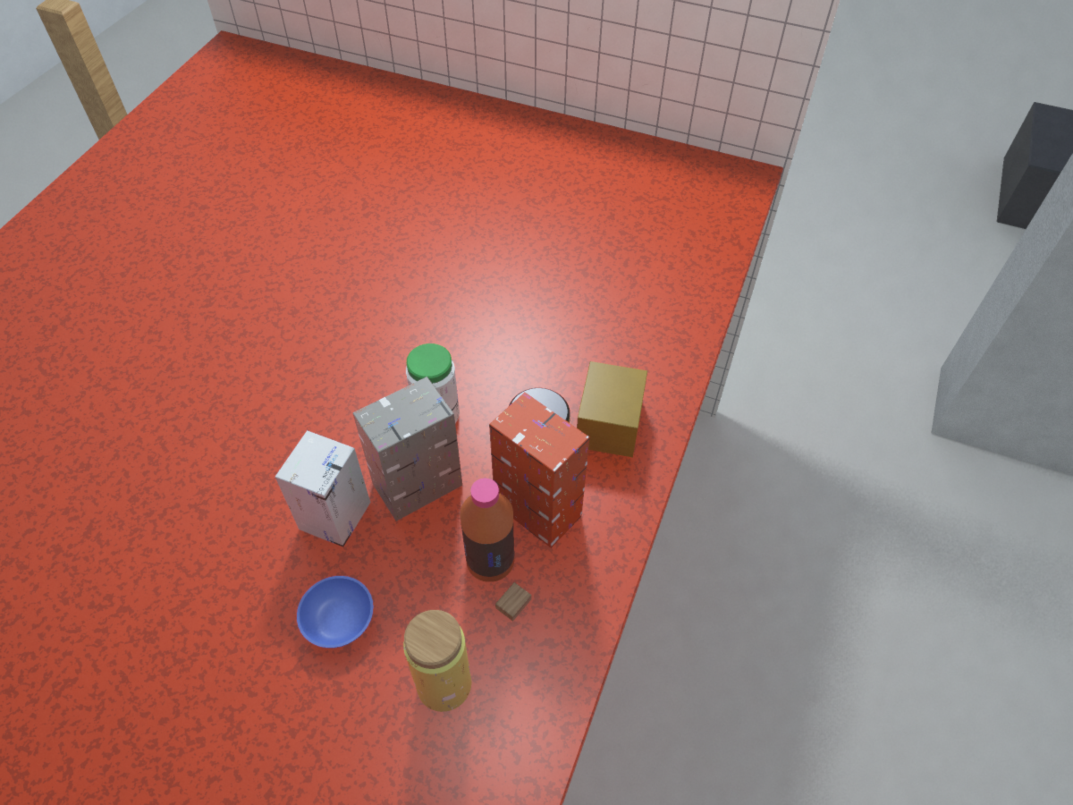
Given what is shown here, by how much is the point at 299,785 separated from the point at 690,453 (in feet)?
4.396

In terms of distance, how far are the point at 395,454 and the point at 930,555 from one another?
141.1 cm

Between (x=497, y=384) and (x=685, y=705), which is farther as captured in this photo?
(x=685, y=705)

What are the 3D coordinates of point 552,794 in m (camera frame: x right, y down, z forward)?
(0.016, 0.413, 0.911)

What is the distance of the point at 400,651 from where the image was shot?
39.41 inches

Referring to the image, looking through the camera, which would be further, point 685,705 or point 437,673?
point 685,705

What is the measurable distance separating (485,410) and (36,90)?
2.582m

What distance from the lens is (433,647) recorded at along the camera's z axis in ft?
2.792

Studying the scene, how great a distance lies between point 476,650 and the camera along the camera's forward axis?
100.2 cm

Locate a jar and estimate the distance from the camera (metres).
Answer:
(437,660), 0.843 metres

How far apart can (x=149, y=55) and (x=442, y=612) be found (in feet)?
9.502

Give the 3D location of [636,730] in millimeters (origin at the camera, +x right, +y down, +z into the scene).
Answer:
(195, 640, 1687)

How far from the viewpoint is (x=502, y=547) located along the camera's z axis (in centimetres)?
99.3

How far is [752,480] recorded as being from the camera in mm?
2025

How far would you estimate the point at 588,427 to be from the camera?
1.127 meters

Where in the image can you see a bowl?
(334, 612)

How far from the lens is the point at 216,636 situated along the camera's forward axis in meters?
1.010

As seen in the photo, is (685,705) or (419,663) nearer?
(419,663)

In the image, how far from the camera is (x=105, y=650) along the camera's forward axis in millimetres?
999
